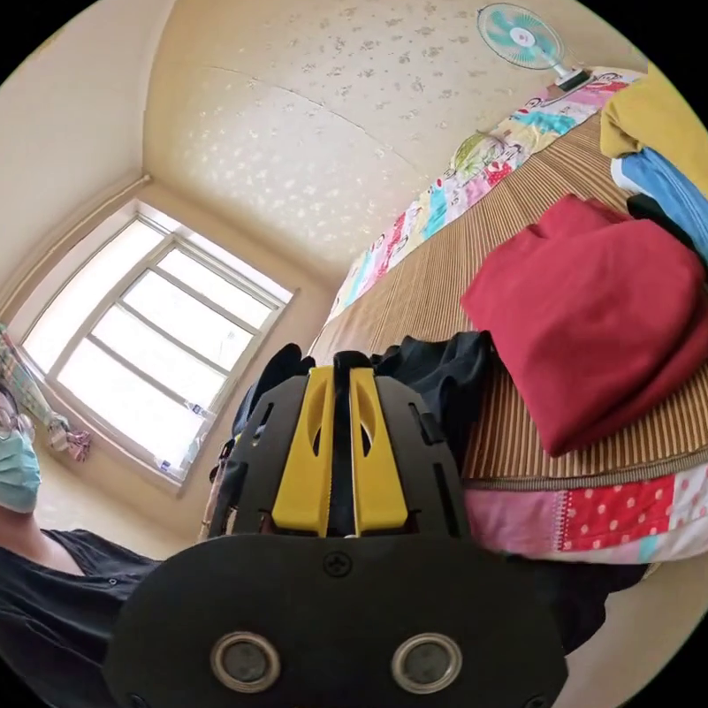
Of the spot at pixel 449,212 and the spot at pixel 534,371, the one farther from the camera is the spot at pixel 449,212.
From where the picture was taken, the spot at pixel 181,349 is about 1.98 m away.
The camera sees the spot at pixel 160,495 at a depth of 1.36 m.
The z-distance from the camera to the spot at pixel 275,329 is 2.29 m.
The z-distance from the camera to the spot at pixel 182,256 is 2.26 m.
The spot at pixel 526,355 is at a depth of 0.25 m.
